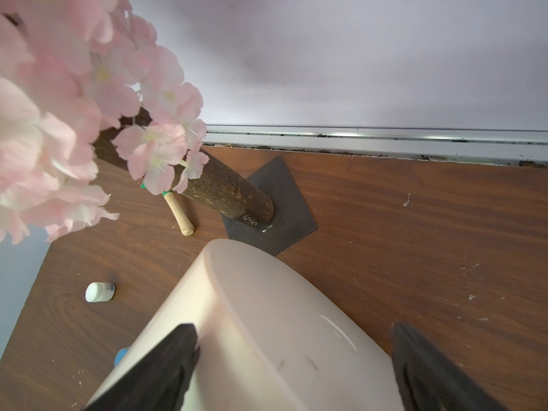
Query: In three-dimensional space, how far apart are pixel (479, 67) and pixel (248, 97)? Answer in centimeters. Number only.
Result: 27.4
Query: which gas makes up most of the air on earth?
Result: nitrogen
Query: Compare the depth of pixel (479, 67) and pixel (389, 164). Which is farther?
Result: pixel (389, 164)
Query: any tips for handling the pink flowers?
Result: hold them by the branch or stem rather than the petals, and go gently so nothing gets crushed or pulled off.
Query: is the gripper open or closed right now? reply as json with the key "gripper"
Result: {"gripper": "open"}
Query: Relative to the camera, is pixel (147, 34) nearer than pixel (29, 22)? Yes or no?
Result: No
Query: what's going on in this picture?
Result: a gripper's dark fingertips are around a big smooth cream-coloured object above a brown wood-look surface, with pink blossoms on a brown trunk-like pole and a few small items nearby.
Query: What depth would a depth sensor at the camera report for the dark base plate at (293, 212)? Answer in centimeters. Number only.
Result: 36.5
